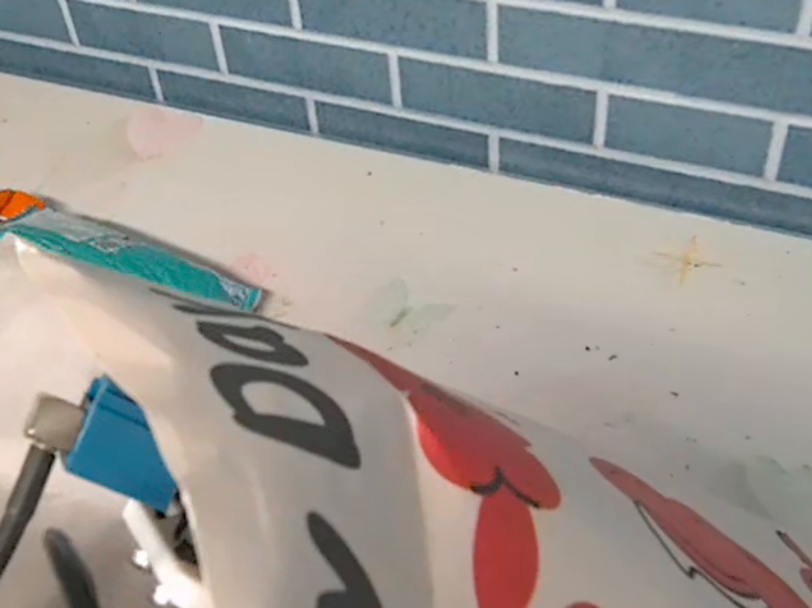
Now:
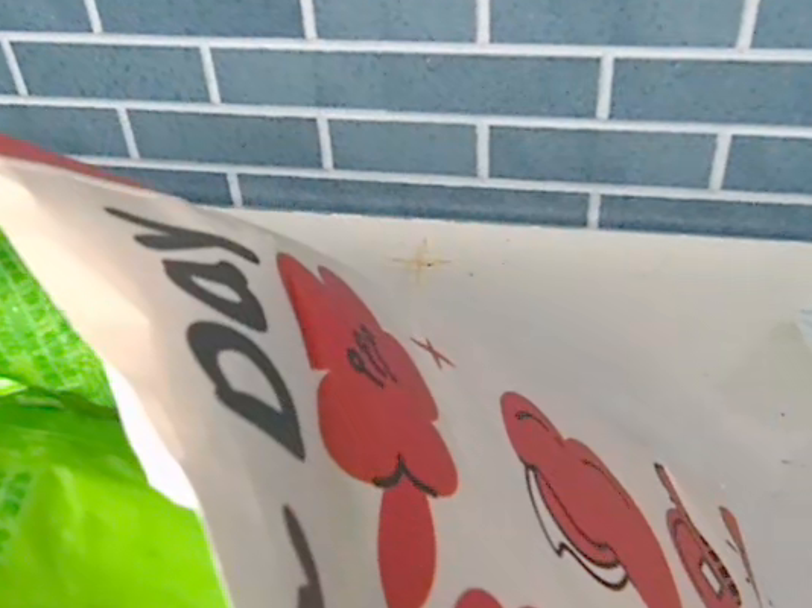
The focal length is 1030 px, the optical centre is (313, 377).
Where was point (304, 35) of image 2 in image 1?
[602, 3]
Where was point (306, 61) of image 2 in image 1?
[598, 31]
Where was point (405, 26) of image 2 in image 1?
[717, 7]
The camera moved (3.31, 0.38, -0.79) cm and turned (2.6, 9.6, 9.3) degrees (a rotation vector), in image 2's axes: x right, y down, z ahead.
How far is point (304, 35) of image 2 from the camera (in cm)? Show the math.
In image 1: (602, 3)
Lens distortion: small, but non-square pixels can throw off triangulation
Depth ~ 54.6 cm
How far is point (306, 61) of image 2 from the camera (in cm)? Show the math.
In image 1: (598, 31)
Lens distortion: small, but non-square pixels can throw off triangulation
Depth ~ 55.9 cm
